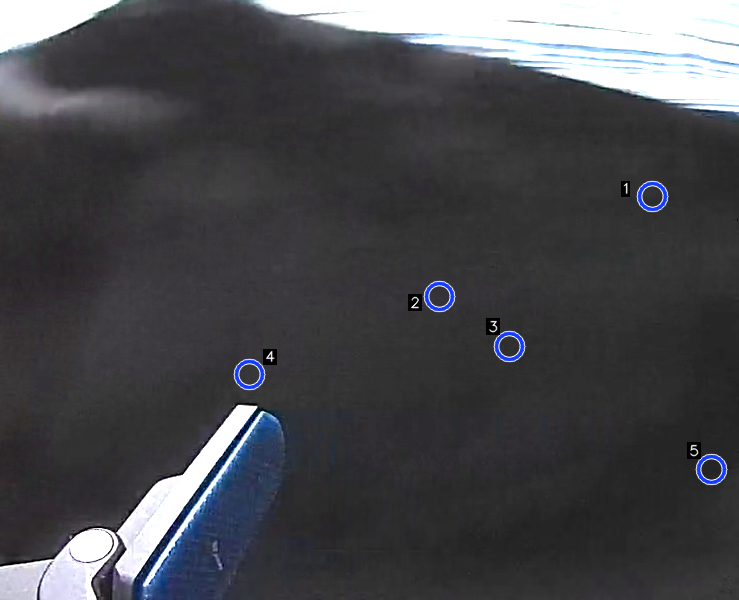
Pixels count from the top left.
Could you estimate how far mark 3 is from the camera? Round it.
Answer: Approximately 18 centimetres.
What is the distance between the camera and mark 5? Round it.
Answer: 16 centimetres or so.
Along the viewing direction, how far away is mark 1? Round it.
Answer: Maybe 20 centimetres.
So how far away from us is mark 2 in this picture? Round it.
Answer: Close to 19 centimetres.
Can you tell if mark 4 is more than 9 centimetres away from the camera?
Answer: Yes.
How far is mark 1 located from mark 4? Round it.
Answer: It's about 14 centimetres.
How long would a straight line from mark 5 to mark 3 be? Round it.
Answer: Around 7 centimetres.
